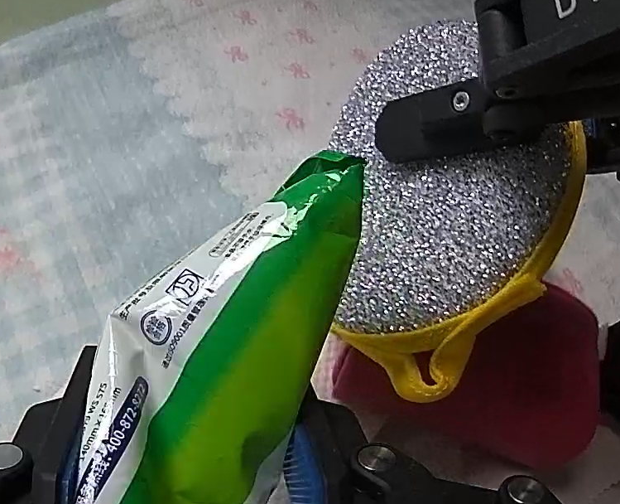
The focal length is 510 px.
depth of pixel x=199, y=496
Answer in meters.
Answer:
Roughly 0.083 meters from the viewpoint.
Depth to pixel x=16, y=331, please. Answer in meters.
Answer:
It's about 0.178 meters away.
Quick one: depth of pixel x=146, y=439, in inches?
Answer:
That's 3.1 inches.
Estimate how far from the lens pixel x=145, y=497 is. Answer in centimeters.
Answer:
Looks like 7.5 centimeters.
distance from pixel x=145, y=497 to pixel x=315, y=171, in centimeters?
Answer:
It's about 6.9 centimeters.
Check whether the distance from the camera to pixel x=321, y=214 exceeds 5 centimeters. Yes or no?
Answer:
Yes
